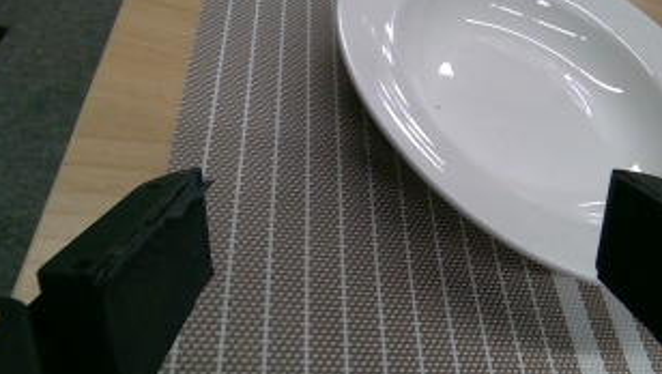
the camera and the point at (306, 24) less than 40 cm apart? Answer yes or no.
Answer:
yes
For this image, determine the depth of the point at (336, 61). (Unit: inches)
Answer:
approximately 8.7 in
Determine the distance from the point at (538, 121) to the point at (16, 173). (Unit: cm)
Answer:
approximately 90.8 cm
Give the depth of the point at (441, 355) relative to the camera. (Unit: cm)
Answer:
approximately 15.6 cm
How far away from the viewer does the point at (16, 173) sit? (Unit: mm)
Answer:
approximately 856 mm
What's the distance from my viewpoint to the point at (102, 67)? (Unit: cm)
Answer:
approximately 18.5 cm
